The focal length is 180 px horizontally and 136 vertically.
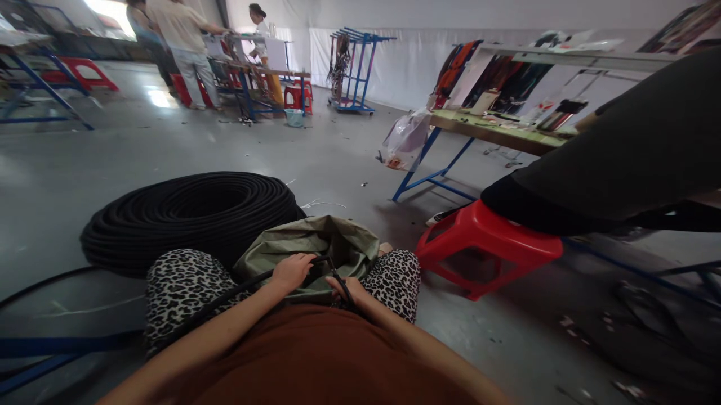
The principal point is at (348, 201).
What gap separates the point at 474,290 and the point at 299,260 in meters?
0.868

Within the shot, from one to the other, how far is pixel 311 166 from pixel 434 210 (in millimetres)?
1220

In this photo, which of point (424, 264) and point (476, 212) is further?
point (424, 264)

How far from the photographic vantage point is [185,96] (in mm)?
2546

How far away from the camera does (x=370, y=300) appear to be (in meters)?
0.391

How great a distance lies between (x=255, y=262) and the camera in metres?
0.629

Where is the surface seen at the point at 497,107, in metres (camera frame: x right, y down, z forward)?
(2.666, -2.238, 3.181)

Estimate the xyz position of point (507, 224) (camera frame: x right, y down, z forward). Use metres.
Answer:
(0.593, 0.117, 0.660)

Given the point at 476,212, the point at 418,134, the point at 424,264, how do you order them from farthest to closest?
the point at 418,134 > the point at 424,264 > the point at 476,212

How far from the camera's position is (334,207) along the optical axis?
4.177ft

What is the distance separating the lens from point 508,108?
10.811 feet

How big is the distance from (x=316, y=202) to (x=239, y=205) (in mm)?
573

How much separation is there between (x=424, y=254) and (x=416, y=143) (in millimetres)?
806

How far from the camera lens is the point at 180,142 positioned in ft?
6.232

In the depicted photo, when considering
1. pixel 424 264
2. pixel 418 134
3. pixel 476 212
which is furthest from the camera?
pixel 418 134

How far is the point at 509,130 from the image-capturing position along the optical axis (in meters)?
0.801

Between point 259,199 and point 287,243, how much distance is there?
30.9 cm

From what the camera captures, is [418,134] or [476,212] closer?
[476,212]

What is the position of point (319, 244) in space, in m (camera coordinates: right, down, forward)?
(-0.131, 0.267, 0.816)

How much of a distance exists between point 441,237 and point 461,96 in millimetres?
1169

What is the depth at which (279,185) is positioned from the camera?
0.951m

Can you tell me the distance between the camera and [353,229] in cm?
75.6
